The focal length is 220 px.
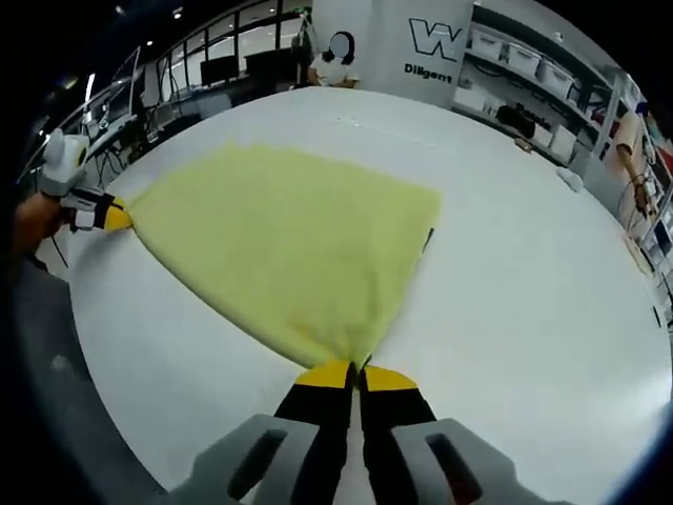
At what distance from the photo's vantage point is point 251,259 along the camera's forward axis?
6.18 inches

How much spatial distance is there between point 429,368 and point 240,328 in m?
0.125

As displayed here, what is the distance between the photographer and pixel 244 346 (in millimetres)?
123

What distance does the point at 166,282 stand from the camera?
0.469 feet

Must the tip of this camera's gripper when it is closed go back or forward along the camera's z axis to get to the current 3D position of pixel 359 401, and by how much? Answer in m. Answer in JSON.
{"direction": "back", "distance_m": 0.023}

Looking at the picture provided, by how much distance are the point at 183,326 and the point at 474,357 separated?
0.207 metres

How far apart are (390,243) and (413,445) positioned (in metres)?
0.147

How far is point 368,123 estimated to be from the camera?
0.402 metres

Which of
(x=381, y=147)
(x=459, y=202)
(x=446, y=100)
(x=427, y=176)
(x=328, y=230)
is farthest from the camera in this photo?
(x=446, y=100)

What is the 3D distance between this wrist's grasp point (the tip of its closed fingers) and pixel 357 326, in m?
0.019

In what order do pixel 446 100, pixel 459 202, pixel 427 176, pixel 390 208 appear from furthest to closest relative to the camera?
pixel 446 100, pixel 427 176, pixel 459 202, pixel 390 208

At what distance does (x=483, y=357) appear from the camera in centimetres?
12.6

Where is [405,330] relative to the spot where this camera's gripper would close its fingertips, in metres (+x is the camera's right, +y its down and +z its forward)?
(0.025, -0.012, 0.010)

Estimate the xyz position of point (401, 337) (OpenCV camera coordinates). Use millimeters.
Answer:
(33, 47, 135)

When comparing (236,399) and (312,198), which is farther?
(312,198)

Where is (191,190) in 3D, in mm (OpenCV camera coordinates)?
(-197, -92, 216)

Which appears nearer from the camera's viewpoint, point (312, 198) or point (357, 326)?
point (357, 326)

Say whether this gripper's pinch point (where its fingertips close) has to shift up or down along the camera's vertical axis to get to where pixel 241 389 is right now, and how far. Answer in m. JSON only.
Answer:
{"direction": "down", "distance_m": 0.019}

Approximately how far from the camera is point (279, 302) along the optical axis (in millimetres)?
136

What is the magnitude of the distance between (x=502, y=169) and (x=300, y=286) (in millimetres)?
447

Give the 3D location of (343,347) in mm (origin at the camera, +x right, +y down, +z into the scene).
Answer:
(-3, 47, 120)

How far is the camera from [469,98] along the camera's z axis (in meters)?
1.244

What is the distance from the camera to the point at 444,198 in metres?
0.239

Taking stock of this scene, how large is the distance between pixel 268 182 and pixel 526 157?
29.94 inches

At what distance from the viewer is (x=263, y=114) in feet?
1.491

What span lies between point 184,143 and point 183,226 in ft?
1.229

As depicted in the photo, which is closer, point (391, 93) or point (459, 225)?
point (459, 225)
